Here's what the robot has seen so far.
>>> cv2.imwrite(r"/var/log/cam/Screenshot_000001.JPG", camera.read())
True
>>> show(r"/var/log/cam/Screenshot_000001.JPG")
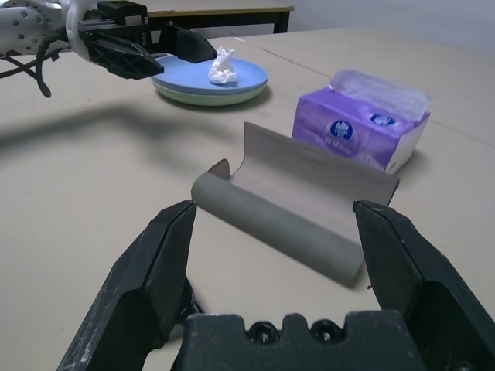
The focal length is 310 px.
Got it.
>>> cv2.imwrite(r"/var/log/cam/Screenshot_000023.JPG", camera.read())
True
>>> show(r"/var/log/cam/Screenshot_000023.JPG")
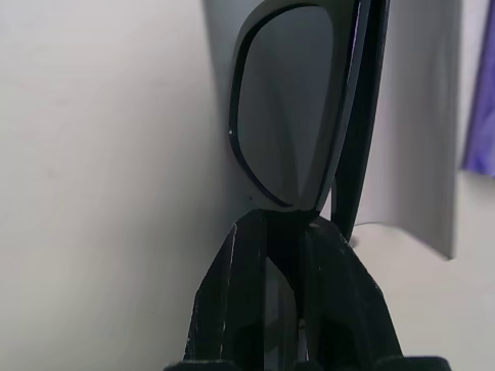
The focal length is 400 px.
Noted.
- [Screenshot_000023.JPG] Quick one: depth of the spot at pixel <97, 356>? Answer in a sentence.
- I'd say 7.4 in.
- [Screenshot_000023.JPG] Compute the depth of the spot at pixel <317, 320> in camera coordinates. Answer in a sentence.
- That's 3.2 in.
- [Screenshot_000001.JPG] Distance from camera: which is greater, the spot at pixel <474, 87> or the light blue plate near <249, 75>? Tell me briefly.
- Looks like the spot at pixel <474, 87>.
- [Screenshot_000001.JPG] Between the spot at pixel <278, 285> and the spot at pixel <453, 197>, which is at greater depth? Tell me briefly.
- The spot at pixel <453, 197>.
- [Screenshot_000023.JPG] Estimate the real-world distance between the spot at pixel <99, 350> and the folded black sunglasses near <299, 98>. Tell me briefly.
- About 6.0 in apart.
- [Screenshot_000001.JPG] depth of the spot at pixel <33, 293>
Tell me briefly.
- 7.8 in or so.
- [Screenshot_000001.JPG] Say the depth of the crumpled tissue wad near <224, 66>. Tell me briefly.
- Looks like 19.5 in.
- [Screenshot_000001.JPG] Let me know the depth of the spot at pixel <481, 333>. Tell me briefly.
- Depth: 2.5 in.
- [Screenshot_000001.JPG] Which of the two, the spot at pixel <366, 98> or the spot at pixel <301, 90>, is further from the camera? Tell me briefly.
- The spot at pixel <301, 90>.
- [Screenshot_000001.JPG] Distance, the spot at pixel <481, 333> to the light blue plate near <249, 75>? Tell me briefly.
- About 20.5 in.
